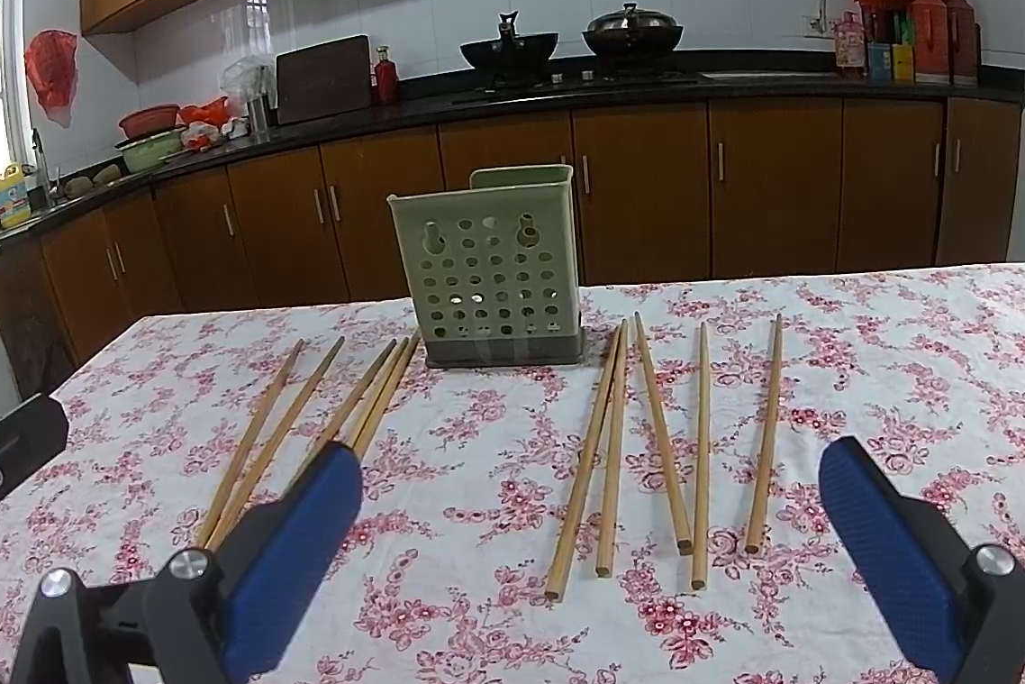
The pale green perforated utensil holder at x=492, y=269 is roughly 5.1 in across.
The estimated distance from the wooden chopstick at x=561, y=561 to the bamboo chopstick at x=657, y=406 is 5.6 in.
